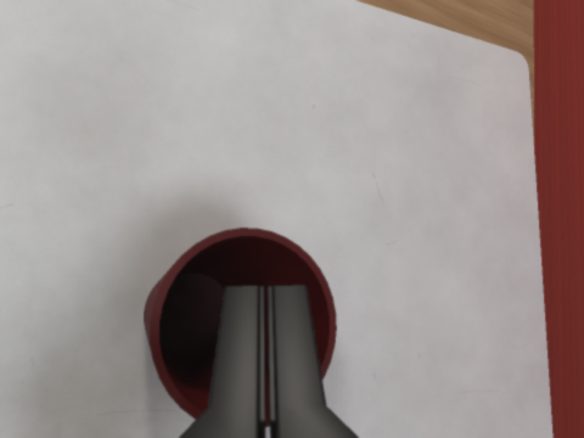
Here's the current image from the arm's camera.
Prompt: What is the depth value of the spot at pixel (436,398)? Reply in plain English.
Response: The range from the camera to the spot at pixel (436,398) is 11.9 inches.

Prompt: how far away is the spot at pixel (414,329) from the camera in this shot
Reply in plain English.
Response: Seen from the camera, the spot at pixel (414,329) lies at a depth of 11.9 inches.

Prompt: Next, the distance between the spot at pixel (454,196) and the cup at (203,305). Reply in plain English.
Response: Measured point to point, the spot at pixel (454,196) and the cup at (203,305) are 7.7 inches apart.

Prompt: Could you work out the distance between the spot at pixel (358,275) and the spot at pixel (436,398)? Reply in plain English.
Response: distance from the spot at pixel (358,275) to the spot at pixel (436,398) is roughly 3.8 inches

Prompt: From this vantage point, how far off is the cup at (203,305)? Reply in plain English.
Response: The camera is separated from the cup at (203,305) by 9.5 inches.

